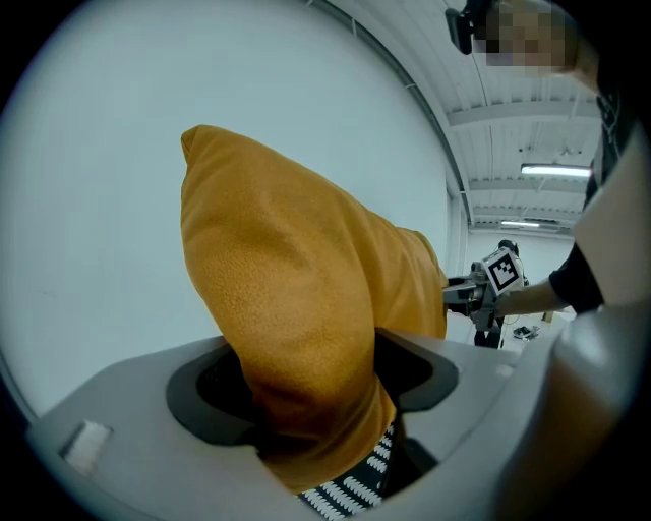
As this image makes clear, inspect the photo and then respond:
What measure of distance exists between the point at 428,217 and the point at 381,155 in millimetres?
651

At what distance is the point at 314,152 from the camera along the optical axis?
393 millimetres

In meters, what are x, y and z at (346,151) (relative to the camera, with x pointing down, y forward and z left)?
(-0.376, 0.461, -0.075)

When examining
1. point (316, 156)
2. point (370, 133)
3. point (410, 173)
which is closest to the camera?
point (316, 156)

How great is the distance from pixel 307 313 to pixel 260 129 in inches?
17.55

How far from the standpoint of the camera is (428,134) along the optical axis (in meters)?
1.049

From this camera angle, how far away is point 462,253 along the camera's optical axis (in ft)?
9.774

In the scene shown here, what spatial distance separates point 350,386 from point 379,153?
0.773 metres

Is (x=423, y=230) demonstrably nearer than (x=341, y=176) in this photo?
No

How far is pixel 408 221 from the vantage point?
747mm

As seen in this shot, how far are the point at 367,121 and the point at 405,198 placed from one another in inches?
16.47

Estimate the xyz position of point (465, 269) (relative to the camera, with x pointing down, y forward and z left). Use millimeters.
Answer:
(243, 3242, -3755)

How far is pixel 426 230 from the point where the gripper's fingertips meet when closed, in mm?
1132

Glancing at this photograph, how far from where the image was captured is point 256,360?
0.050m

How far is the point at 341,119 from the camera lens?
1.433 feet

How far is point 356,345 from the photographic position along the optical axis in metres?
0.066

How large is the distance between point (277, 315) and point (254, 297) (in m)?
0.011

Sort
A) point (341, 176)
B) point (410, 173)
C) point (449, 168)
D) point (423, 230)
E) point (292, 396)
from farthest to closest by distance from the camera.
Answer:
point (449, 168) > point (423, 230) > point (410, 173) > point (341, 176) > point (292, 396)

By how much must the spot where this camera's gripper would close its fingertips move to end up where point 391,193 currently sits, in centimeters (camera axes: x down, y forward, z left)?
(-35.4, 52.2, -29.4)

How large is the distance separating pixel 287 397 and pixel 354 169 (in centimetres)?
59.0

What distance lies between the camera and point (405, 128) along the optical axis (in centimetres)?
73.6

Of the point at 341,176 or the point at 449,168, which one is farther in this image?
the point at 449,168

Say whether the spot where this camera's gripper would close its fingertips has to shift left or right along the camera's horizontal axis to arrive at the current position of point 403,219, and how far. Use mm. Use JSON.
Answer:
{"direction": "right", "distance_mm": 389}

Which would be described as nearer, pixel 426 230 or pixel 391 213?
pixel 391 213

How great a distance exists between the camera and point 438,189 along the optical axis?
45.91 inches

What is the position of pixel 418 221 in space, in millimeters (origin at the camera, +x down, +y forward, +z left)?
(-239, 844, -579)

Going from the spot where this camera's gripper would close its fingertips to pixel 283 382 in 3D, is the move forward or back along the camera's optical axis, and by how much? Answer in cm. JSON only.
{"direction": "back", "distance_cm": 5.9}
